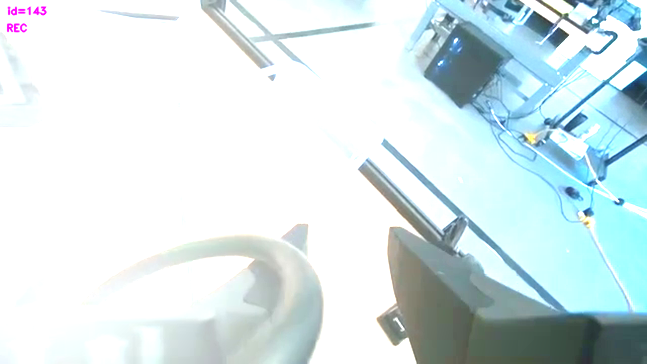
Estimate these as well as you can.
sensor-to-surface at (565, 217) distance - 7.6 feet
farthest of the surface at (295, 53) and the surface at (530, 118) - the surface at (530, 118)
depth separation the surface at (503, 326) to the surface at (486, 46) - 7.9 feet
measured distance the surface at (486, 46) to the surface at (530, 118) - 3.3 feet
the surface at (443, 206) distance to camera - 6.2 feet
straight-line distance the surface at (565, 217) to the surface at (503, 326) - 9.3 feet
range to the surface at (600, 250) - 7.3 feet
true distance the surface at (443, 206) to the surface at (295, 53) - 4.7 feet
